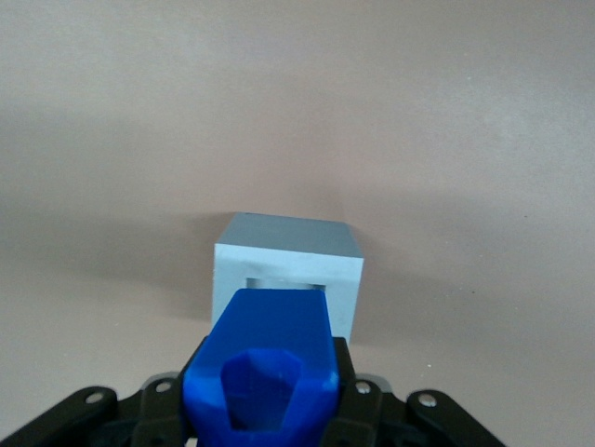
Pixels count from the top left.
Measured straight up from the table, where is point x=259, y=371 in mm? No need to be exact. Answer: roughly 180 mm
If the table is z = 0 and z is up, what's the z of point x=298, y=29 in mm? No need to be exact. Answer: roughly 0 mm
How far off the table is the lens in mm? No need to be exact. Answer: roughly 280 mm
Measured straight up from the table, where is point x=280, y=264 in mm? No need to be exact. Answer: roughly 80 mm
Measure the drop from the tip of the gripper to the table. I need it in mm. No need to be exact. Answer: roughly 146 mm
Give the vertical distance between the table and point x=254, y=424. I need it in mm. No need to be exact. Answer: roughly 196 mm
